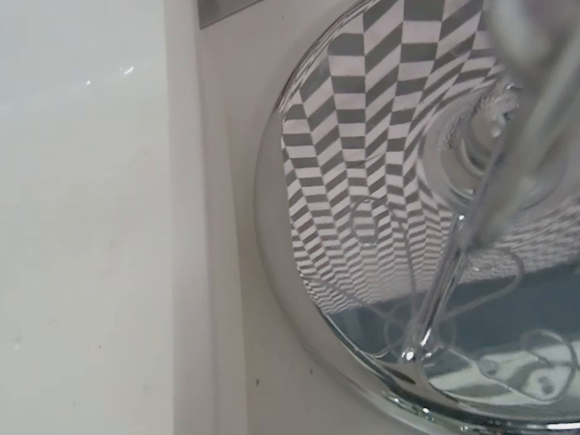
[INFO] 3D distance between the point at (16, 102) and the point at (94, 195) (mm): 59
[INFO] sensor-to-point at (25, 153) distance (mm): 171
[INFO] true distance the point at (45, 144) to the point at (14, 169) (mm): 17
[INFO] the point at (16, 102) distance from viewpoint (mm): 175
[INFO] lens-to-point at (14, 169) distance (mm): 170
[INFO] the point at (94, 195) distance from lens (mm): 161
